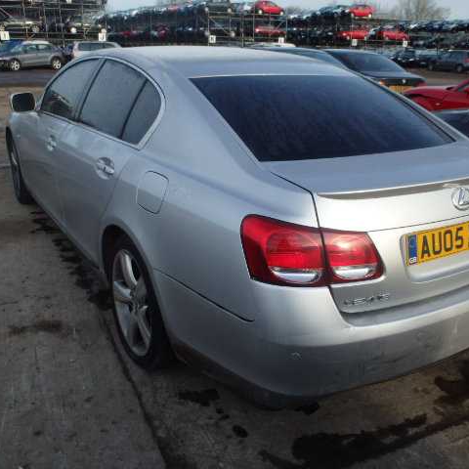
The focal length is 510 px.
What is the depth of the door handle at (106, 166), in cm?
220.8
